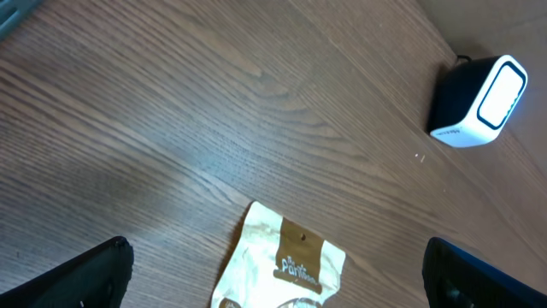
To be aimed dead at the brown-and-white snack bag @ (282, 274), I should move in my camera view down.
Measured left/right from the fingertips, the brown-and-white snack bag @ (282, 274) sits 0.9 cm right.
Along the tool axis, the brown-and-white snack bag @ (282, 274) sits beyond the tool tip by 13.9 cm.
